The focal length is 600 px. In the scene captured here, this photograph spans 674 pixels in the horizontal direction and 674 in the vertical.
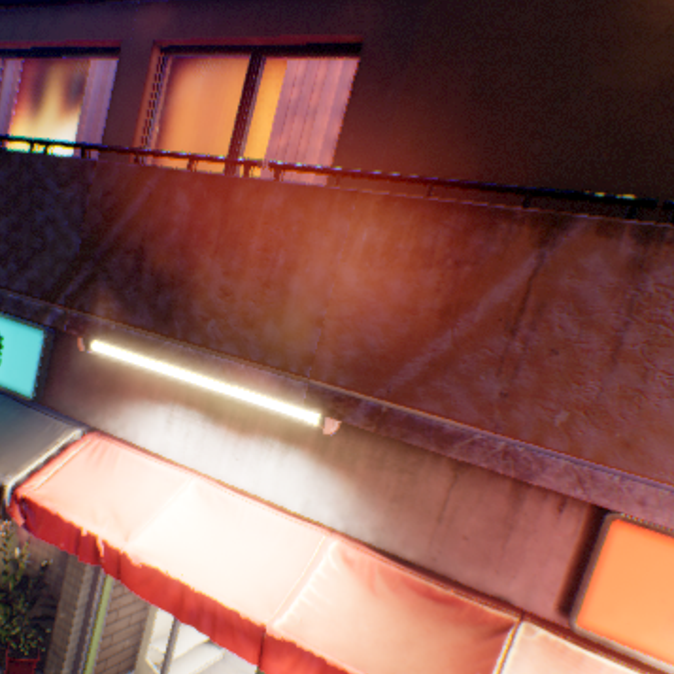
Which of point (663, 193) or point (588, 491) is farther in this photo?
point (663, 193)

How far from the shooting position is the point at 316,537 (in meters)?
4.34

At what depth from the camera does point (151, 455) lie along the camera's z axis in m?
5.14

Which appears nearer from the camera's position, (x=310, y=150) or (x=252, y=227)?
(x=252, y=227)

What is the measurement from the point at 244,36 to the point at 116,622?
6.06 meters

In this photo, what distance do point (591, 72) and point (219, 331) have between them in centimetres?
289

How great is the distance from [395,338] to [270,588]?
6.63 feet

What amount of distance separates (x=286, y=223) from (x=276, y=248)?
15 centimetres

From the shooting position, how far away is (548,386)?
9.75 ft

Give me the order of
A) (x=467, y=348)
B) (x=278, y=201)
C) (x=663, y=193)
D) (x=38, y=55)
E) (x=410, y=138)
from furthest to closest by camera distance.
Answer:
(x=38, y=55) > (x=410, y=138) > (x=663, y=193) > (x=278, y=201) > (x=467, y=348)

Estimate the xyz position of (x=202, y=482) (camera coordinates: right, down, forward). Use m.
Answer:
(-1.11, 1.21, 4.79)

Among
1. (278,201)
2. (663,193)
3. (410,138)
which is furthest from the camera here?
(410,138)

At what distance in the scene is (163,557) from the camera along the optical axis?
418 centimetres

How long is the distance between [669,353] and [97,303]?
3330 millimetres

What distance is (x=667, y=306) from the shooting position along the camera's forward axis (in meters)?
2.85

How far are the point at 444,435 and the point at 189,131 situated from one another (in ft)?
14.5

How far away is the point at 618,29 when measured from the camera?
4371mm

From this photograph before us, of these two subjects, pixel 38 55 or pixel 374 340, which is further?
pixel 38 55

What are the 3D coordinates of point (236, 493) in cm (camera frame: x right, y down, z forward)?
(-82, 128, 474)

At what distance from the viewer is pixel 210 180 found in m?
3.82

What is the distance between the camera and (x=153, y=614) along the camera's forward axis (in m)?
6.72

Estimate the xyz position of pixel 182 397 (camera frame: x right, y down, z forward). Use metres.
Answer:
(-1.34, 0.53, 5.05)

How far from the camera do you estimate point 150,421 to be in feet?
16.9
